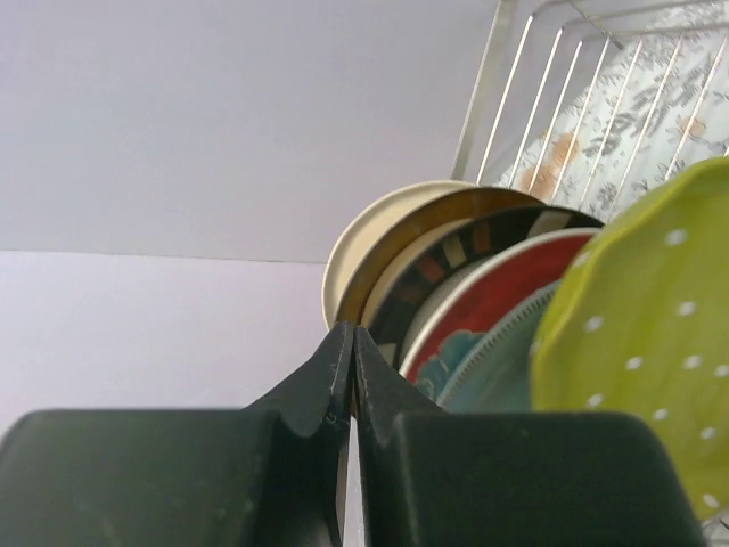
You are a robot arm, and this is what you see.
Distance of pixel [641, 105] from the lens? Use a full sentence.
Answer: Pixel [641, 105] lies at roughly 14.0 inches from the camera.
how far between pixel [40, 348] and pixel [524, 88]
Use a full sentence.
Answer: From pixel [40, 348] to pixel [524, 88] it is 20.8 inches.
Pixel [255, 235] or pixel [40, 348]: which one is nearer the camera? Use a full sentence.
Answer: Of the two, pixel [255, 235] and pixel [40, 348], the one nearest the camera is pixel [40, 348].
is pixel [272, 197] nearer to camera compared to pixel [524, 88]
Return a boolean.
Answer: false
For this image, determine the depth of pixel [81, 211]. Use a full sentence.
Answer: Pixel [81, 211] lies at roughly 17.7 inches from the camera.
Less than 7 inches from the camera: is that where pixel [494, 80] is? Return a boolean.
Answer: false
